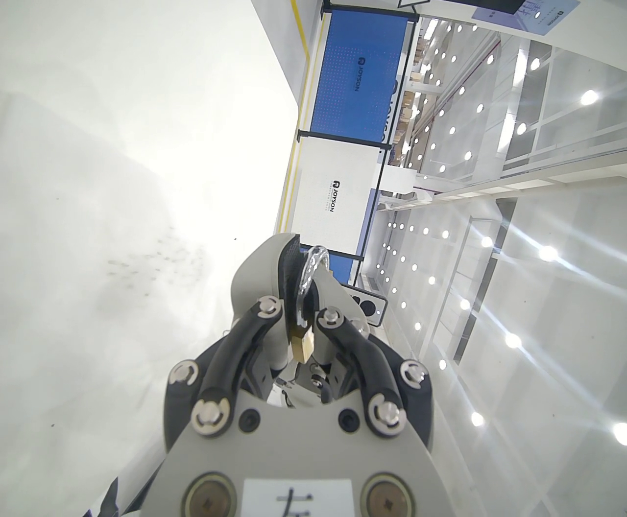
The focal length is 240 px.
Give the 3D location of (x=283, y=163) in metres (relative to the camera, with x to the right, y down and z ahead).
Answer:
(-0.053, -0.229, 0.563)

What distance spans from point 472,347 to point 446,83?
324.31 inches

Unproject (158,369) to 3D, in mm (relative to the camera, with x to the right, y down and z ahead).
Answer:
(-187, 143, 291)

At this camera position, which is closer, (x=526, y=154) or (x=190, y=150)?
(x=190, y=150)

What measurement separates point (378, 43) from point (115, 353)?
360.3 cm

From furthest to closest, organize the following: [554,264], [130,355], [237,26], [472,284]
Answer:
[472,284], [554,264], [237,26], [130,355]

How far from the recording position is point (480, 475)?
15.381 ft

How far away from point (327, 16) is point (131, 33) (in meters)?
3.623

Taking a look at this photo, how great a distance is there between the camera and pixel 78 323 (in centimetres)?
17.3

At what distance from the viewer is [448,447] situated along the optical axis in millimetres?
5698

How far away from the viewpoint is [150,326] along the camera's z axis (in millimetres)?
256

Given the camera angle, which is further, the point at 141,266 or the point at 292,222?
the point at 292,222

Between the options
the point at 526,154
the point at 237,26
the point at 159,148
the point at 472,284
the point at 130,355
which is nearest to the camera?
the point at 159,148

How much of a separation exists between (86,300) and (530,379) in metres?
6.728

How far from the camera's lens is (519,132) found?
18.139 ft

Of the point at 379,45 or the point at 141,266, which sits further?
the point at 379,45

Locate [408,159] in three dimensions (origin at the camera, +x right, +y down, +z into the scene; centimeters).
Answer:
(376.3, -359.3, 843.9)

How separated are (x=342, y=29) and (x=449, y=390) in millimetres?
8119

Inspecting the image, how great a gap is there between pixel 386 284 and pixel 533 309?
486.0 centimetres

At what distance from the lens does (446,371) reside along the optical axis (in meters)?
6.498

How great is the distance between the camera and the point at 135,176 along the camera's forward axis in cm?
19.2

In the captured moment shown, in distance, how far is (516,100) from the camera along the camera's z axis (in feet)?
18.210

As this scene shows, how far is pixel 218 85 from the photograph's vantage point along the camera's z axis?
261 mm
